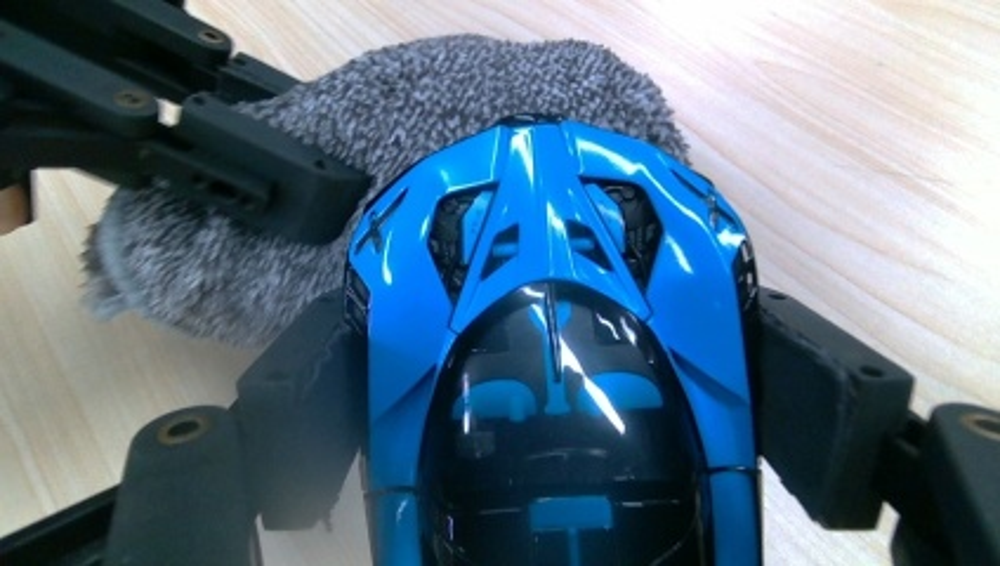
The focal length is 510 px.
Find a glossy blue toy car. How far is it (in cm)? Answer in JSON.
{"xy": [550, 288], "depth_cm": 7.0}
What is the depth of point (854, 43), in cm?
23.0
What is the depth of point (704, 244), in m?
0.071
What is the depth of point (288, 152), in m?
0.111
